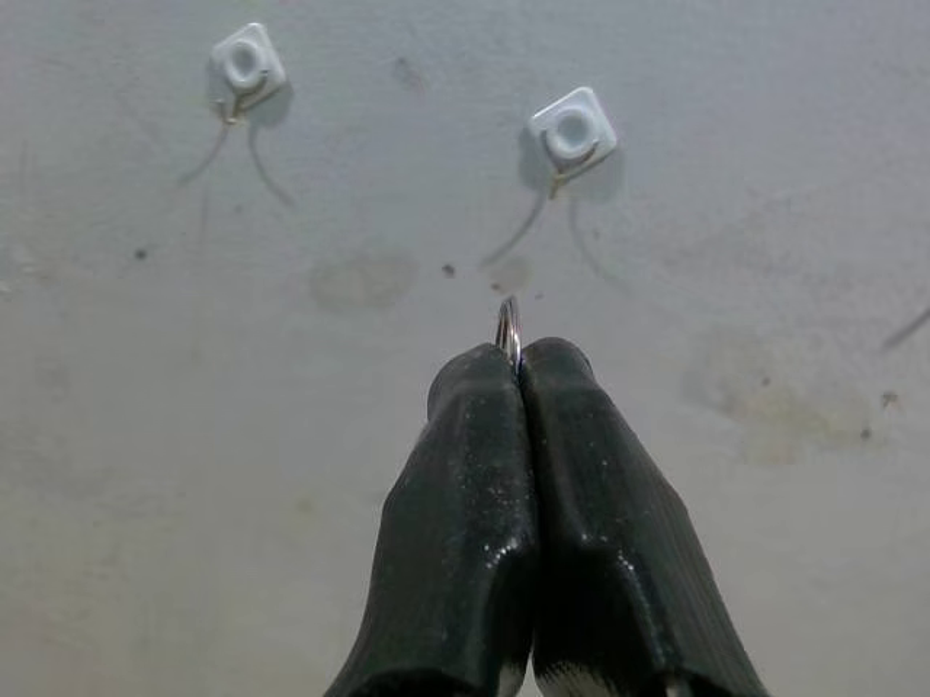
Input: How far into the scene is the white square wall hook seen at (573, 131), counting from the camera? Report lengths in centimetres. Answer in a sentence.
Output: From the lens, the white square wall hook seen at (573, 131) is about 35.3 centimeters away.
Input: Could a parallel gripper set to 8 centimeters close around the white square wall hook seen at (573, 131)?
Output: Yep
